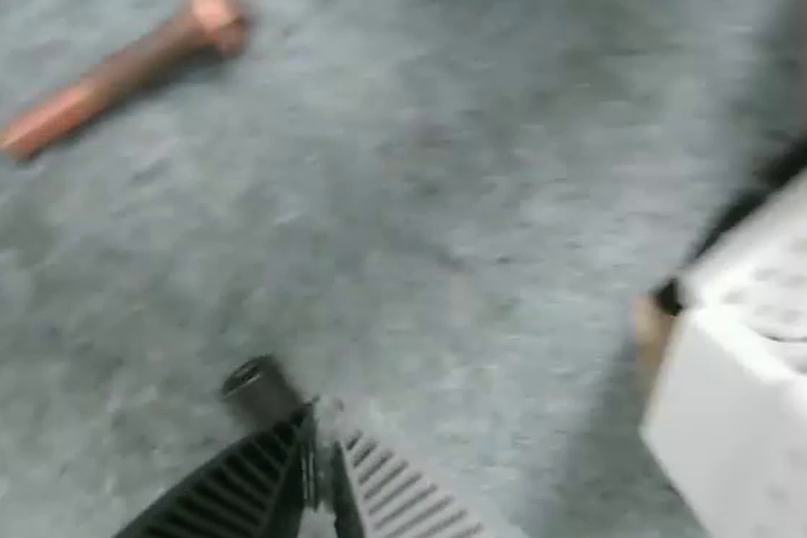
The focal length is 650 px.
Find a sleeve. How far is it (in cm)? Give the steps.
Location: (258, 386)
Endpoints: (235, 412), (286, 376)
Size in the image = sqrt((286 - 235)^2 + (412 - 376)^2) = 62 px
Real size: about 2.1 cm
Distance = focal length * real size / size in the image = 650 * 2.1 / 62 = 22.0 cm
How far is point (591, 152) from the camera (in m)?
0.177
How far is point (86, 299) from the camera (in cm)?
20.6
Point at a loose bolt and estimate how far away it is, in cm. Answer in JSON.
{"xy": [128, 65], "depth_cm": 17.2}
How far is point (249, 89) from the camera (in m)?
0.177
